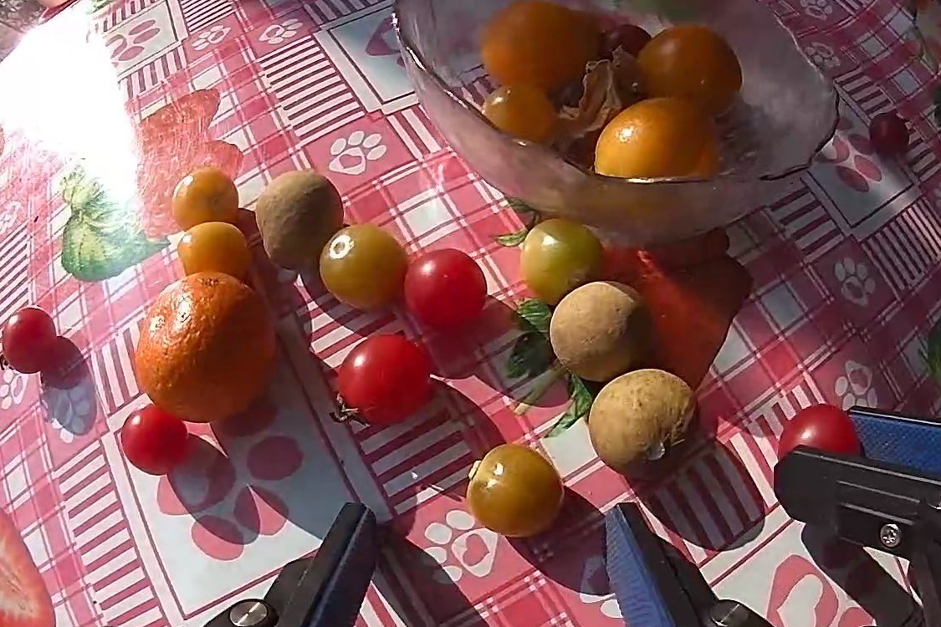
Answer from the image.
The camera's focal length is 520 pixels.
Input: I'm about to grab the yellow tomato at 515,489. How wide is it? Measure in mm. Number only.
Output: 22
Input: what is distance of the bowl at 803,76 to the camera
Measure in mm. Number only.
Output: 118
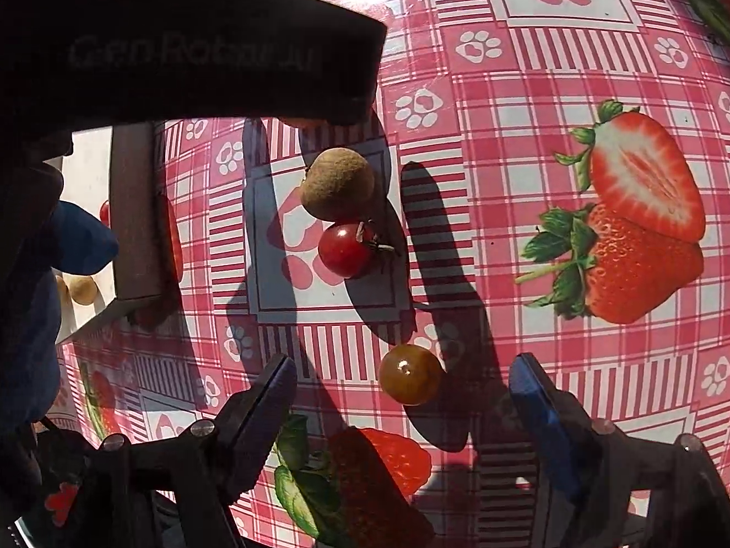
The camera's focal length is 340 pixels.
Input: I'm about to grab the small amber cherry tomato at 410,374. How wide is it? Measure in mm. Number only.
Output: 22
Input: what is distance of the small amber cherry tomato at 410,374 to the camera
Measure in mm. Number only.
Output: 112
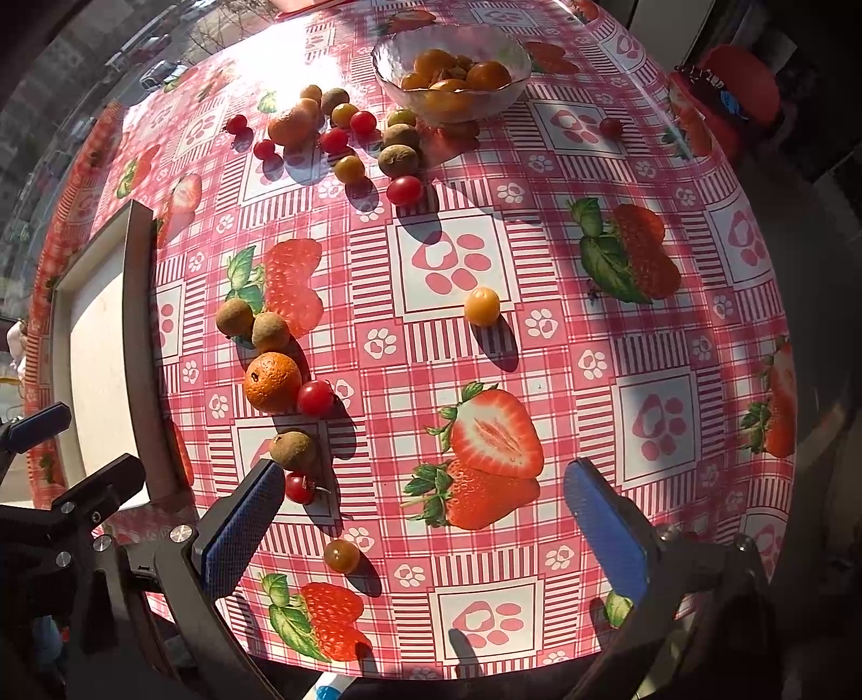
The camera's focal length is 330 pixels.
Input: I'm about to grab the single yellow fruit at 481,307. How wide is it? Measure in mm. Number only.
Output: 21
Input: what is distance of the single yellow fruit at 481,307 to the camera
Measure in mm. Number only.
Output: 181
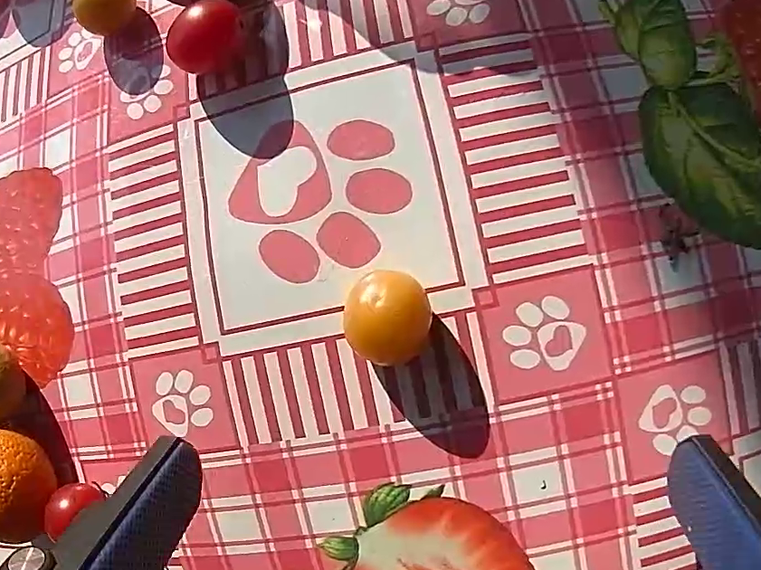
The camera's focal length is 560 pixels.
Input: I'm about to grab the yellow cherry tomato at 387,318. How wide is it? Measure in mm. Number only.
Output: 20
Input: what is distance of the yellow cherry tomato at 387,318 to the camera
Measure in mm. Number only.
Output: 121
